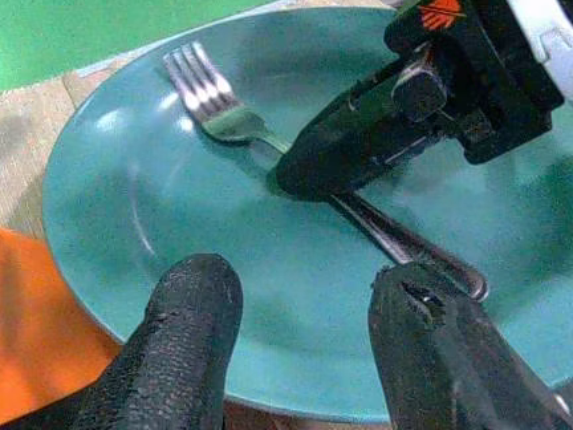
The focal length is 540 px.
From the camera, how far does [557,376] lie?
146mm

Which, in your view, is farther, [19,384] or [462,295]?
[19,384]

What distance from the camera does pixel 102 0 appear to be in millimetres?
321

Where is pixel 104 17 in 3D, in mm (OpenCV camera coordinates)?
(-110, -119, 327)

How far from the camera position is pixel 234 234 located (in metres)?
0.217

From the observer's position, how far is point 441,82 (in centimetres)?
15.9

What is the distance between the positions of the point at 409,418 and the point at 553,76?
0.352ft

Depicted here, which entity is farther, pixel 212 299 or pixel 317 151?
pixel 317 151

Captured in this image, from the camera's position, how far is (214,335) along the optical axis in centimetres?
7.6

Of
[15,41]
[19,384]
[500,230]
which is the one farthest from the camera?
[15,41]

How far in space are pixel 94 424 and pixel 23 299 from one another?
0.148 meters

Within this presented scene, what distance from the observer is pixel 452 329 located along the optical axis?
0.240ft

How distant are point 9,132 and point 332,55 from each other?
0.176 metres

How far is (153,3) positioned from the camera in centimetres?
34.1

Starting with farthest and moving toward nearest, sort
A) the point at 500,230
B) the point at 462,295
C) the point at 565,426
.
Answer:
the point at 500,230 > the point at 462,295 > the point at 565,426

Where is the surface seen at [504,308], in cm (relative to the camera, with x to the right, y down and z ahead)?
(7.2, 3.1, 18.1)

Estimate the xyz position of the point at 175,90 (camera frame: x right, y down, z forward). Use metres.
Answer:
(-0.054, -0.060, 0.263)

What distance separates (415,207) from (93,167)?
0.134 metres

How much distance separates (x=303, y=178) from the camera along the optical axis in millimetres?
218

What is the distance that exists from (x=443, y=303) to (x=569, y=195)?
154 millimetres

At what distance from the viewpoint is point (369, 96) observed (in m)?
0.191

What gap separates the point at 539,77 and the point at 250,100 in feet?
0.485

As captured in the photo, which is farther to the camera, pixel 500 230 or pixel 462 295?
pixel 500 230
